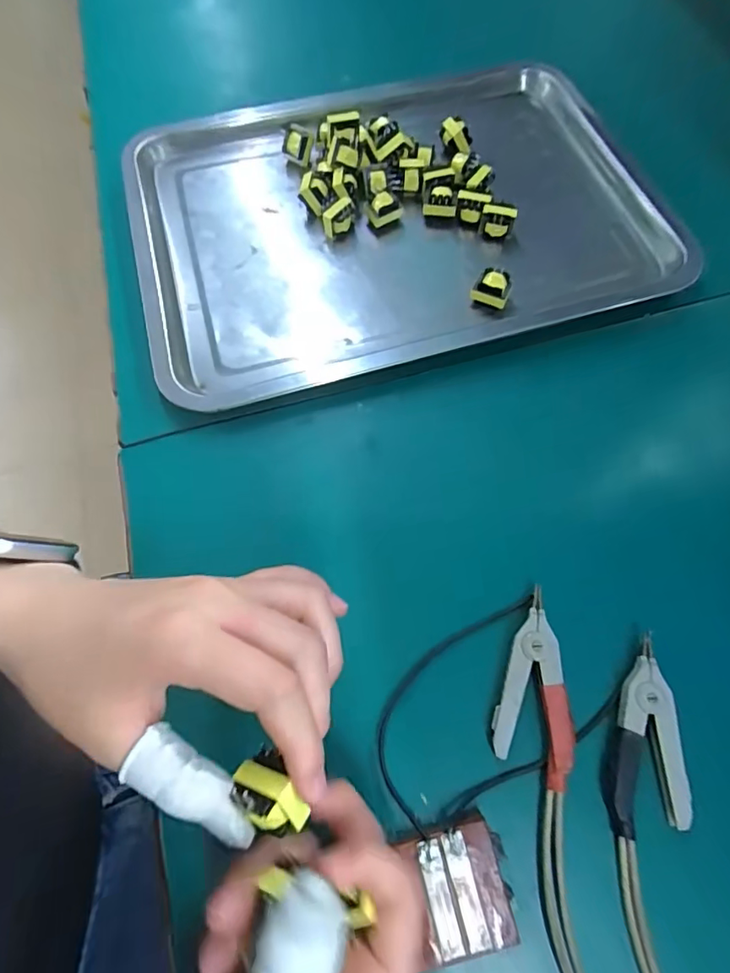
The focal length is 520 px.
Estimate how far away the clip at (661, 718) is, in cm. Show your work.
Endpoints: (645, 635), (680, 832)
Real span ≈ 10.0 cm
Span in pixels = √((680 - 645)² + (832 - 635)²) = 200 px
Depth = focal length × real span / span in pixels = 520 × 10.0 / 200 = 26.0 cm
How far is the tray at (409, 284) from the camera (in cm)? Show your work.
Endpoints: (152, 373), (692, 236)
Real span ≈ 41.9 cm
Span in pixels = √((692 - 152)² + (373 - 236)²) = 557 px
Depth = focal length × real span / span in pixels = 520 × 41.9 / 557 = 39.1 cm
